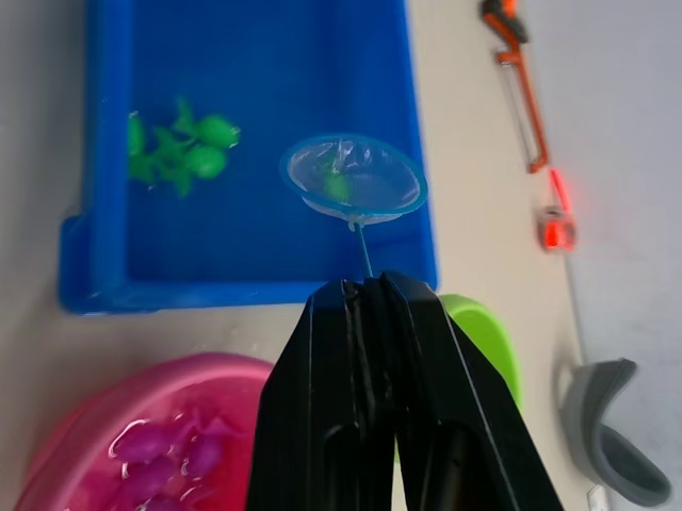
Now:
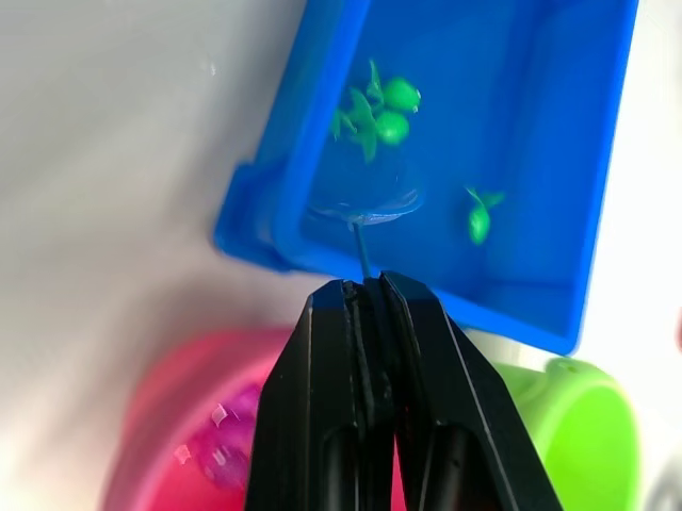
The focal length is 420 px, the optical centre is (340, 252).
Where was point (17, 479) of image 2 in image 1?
out of view
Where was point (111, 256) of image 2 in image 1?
out of view
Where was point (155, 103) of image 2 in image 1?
out of view
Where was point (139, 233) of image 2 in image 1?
out of view
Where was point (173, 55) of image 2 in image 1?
out of view
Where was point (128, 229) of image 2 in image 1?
out of view
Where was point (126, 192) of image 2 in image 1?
out of view
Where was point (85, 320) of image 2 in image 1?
out of view
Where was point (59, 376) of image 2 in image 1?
out of view
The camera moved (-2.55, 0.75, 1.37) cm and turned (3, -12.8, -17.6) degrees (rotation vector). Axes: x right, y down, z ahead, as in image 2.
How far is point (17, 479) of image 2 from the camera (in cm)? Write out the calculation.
Match in image 1: out of view, so can't triangulate
Depth ≈ 17.0 cm
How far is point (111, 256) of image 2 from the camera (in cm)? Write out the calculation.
Match in image 1: out of view, so can't triangulate
Depth ≈ 18.9 cm
